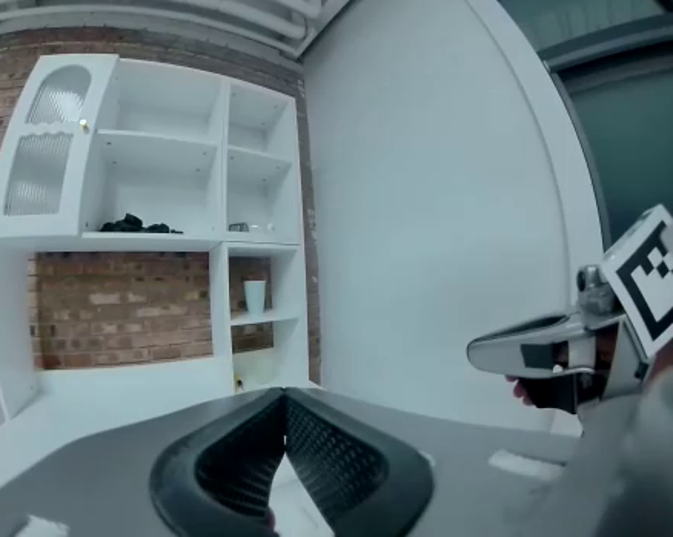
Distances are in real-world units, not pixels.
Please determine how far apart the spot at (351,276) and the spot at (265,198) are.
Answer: about 551 millimetres
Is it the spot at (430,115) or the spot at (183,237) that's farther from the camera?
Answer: the spot at (430,115)
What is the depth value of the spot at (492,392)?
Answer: about 681 millimetres
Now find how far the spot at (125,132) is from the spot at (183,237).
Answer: about 382 millimetres
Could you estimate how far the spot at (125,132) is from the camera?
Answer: about 452 millimetres
